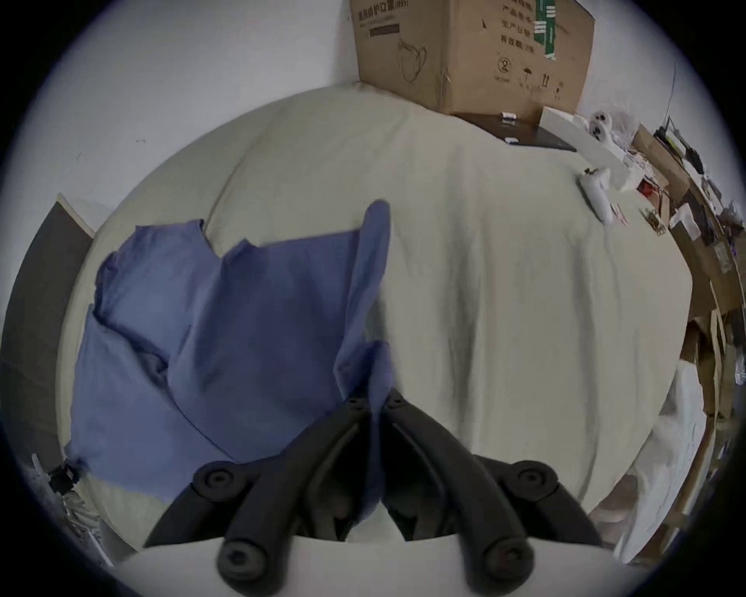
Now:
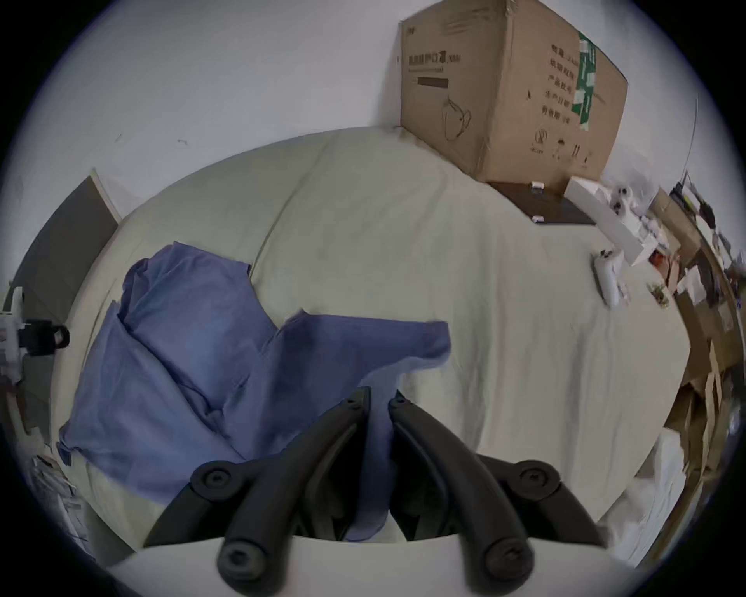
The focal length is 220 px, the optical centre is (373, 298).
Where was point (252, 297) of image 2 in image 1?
[206, 247]
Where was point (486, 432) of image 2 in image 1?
[481, 354]
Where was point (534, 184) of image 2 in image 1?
[505, 115]
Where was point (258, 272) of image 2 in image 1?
[213, 227]
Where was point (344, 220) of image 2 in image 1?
[297, 160]
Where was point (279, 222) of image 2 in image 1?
[233, 178]
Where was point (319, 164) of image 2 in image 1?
[275, 123]
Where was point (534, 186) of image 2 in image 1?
[504, 116]
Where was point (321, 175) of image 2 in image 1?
[276, 131]
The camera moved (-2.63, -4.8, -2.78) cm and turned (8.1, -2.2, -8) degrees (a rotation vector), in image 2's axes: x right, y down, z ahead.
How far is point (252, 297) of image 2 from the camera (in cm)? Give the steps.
In image 1: (206, 247)
Lens distortion: too large to triangulate
Estimated depth ≈ 23.0 cm
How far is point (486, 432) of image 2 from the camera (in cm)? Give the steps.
In image 1: (481, 354)
Lens distortion: too large to triangulate
Estimated depth ≈ 14.3 cm
